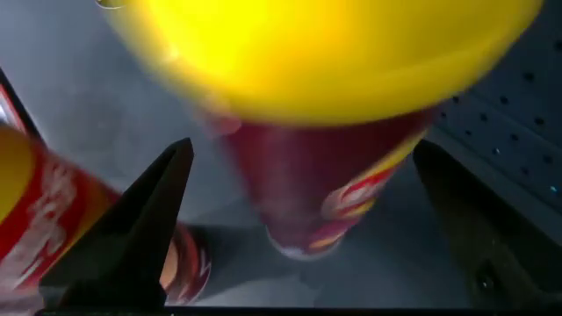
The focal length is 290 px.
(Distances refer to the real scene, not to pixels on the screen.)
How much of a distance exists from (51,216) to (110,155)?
205 mm

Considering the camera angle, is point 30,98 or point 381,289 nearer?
point 381,289

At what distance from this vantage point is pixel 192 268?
0.19m

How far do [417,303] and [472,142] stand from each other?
0.468 ft

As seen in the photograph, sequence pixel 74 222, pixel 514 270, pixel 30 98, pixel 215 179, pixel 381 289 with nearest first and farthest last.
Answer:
pixel 514 270 → pixel 74 222 → pixel 381 289 → pixel 215 179 → pixel 30 98

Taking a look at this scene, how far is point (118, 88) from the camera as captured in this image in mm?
304

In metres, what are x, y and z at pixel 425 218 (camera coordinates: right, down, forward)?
(0.115, 0.046, 0.225)

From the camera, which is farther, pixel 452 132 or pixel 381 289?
pixel 452 132

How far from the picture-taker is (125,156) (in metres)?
0.27

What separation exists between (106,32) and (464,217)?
40.5cm

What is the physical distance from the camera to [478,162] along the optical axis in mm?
245

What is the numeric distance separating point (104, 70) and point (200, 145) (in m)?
0.15

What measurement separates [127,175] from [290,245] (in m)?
0.17

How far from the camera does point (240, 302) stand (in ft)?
0.69

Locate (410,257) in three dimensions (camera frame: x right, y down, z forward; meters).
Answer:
(0.098, 0.073, 0.214)

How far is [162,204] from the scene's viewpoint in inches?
3.62

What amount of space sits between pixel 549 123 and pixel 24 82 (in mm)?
480

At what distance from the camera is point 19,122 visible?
0.29 m

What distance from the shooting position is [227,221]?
0.23 m

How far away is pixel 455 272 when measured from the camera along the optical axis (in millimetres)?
208

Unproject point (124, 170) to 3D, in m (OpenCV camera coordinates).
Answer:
(-0.139, 0.010, 0.261)

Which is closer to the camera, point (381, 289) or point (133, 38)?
point (381, 289)

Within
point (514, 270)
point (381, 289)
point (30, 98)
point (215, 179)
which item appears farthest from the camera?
point (30, 98)
